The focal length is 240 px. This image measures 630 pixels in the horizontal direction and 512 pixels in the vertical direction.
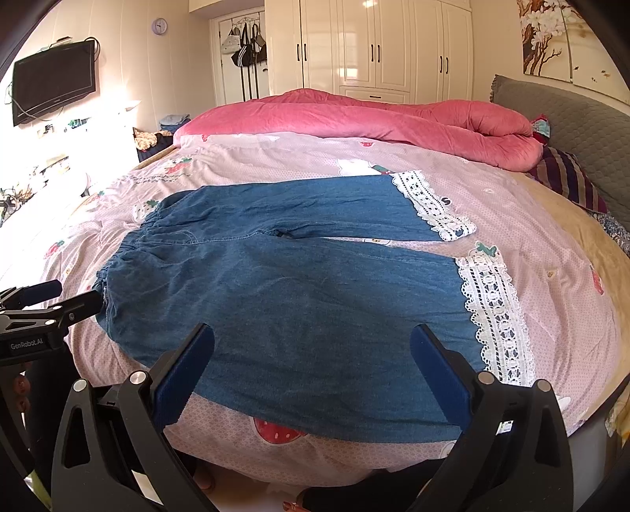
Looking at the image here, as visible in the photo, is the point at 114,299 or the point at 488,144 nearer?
the point at 114,299

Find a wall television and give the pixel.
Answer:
(54, 86)

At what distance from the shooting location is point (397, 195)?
1.328ft

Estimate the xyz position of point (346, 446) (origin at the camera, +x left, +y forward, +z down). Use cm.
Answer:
(-2.5, 14.2, 14.2)

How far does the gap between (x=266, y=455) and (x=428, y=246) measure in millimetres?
291

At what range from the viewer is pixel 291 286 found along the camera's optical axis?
226mm

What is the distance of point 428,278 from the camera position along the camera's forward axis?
23.2 cm

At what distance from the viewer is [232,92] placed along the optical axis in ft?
8.88

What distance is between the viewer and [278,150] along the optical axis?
0.62m

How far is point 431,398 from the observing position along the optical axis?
14.6cm

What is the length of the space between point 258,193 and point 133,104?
1716 millimetres

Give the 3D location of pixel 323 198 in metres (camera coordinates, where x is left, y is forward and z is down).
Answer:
(-0.017, 0.376, -0.097)

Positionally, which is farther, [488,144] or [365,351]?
[488,144]

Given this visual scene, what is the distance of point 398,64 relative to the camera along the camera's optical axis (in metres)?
1.84

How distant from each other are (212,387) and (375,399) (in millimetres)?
123

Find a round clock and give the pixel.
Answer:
(159, 26)

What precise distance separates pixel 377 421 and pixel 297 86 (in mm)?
2918

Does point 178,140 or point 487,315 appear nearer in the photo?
point 487,315

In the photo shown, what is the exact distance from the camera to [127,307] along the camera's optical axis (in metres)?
0.19
